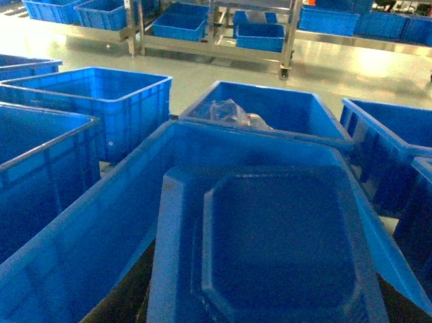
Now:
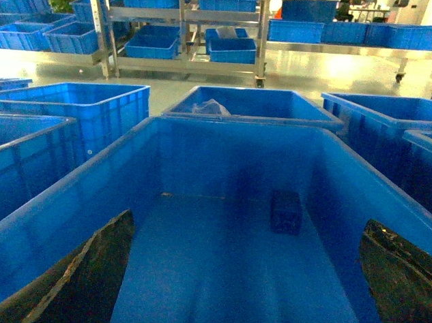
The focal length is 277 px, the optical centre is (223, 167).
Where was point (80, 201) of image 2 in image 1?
[99, 212]
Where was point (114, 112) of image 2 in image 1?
[136, 105]
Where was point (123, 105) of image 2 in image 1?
[144, 98]
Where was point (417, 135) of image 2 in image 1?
[424, 164]
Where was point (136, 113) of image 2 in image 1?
[156, 105]
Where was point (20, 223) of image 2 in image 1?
[50, 239]
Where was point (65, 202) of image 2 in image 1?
[87, 216]
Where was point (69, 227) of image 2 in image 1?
[89, 235]
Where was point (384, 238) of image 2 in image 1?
on the gripper
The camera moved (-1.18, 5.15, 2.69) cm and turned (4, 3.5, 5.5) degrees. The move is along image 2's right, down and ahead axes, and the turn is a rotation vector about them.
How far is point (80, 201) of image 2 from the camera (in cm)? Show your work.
Same point in image 1: (99, 212)
Lens distortion: small
Corrected for the turn = (99, 212) rotated by (-4, -3.5, -5.5) degrees = (82, 247)
Disparity in y = 247 - 201 = 46 px
Pixels from centre = 247 - 167 = 80 px
Depth = (focal length × move down - pixels from centre × move ahead) / disparity = (277 × 5.15 - 80 × 2.69) / 46 = (1426.55 - 215.2) / 46 = 1211.35 / 46 = 26.3 cm
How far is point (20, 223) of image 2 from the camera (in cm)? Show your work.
Same point in image 1: (50, 239)
Lens distortion: small
Corrected for the turn = (50, 239) rotated by (-4, -3.5, -5.5) degrees = (30, 282)
Disparity in y = 282 - 223 = 59 px
Pixels from centre = 282 - 167 = 115 px
Depth = (focal length × move down - pixels from centre × move ahead) / disparity = (277 × 5.15 - 115 × 2.69) / 59 = (1426.55 - 309.35) / 59 = 1117.2 / 59 = 18.9 cm
